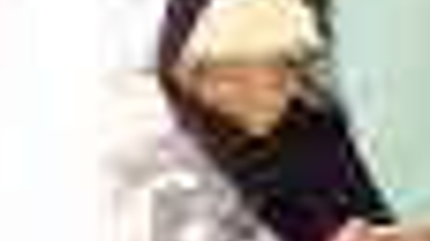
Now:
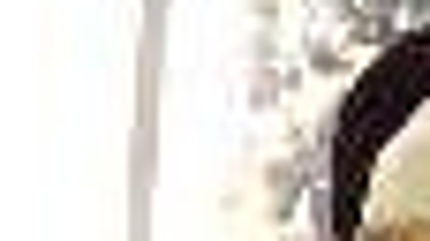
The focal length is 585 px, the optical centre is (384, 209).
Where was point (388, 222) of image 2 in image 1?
[216, 55]
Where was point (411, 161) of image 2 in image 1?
out of view
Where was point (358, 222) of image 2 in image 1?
[183, 58]
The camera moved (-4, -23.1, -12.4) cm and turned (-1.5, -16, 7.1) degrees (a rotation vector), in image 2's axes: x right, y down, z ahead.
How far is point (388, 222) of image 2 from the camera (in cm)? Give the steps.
In image 1: (216, 55)
Lens distortion: too large to triangulate
Depth by eye ≈ 89.5 cm
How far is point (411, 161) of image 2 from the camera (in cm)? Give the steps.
In image 1: out of view, so can't triangulate
Depth by eye ≈ 89.0 cm
